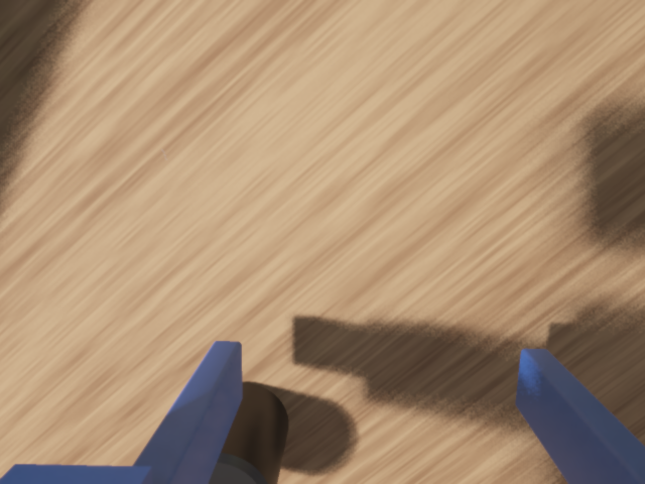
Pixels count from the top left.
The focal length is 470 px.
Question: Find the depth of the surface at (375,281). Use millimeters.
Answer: The surface at (375,281) sits about 125 mm away.

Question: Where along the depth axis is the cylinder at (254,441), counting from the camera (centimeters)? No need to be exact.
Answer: The camera is 11 cm from the cylinder at (254,441).

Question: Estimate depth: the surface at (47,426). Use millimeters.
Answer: Roughly 139 mm.

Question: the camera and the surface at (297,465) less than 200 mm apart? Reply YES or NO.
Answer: YES

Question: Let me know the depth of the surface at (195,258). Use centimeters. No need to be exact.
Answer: About 13 cm from the camera.

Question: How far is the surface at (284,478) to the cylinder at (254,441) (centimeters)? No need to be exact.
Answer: approx 4 cm

